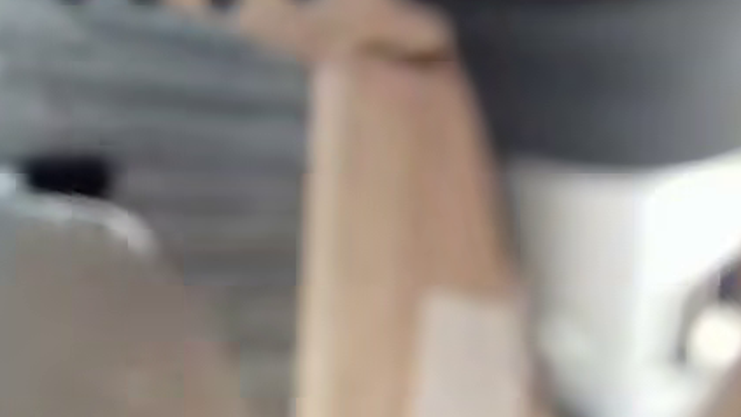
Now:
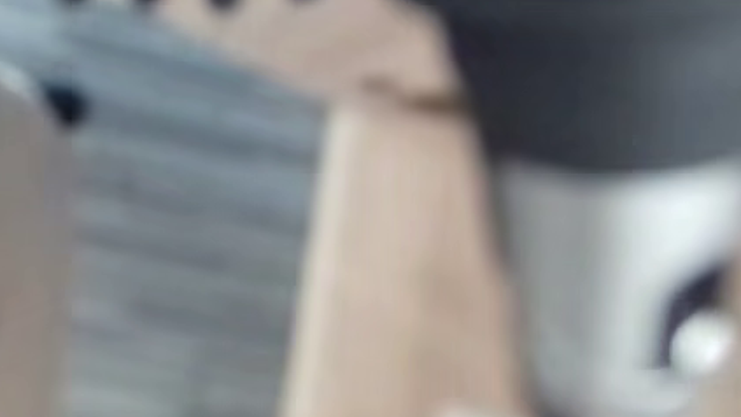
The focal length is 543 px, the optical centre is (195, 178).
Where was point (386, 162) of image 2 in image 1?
[371, 109]
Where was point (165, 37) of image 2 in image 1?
[164, 18]
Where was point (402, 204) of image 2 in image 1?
[386, 142]
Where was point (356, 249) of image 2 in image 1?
[356, 184]
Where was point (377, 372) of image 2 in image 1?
[382, 277]
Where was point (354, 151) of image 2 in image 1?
[342, 103]
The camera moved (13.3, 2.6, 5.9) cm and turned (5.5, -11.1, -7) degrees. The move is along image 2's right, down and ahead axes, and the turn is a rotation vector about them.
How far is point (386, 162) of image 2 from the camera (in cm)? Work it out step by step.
In image 1: (371, 109)
Lens distortion: small
With the camera's turn undone = (371, 109) rotated by (-5.5, 11.1, 7) degrees = (500, 188)
Parallax in x = 500 - 386 = 114 px
Pixels from centre = 500 - 195 = 305 px
Depth = (focal length * move right - pixels from centre * move ahead) / parallax = (543 * 13.3 - 305 * 5.9) / 114 = (7221.9 - 1799.5) / 114 = 5422.4 / 114 = 47.6 cm
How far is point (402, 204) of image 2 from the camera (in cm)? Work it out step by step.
In image 1: (386, 142)
Lens distortion: small
With the camera's turn undone = (386, 142) rotated by (-5.5, 11.1, 7) degrees = (515, 226)
Parallax in x = 515 - 402 = 113 px
Pixels from centre = 515 - 195 = 320 px
Depth = (focal length * move right - pixels from centre * move ahead) / parallax = (543 * 13.3 - 320 * 5.9) / 113 = (7221.9 - 1888) / 113 = 5333.9 / 113 = 47.2 cm
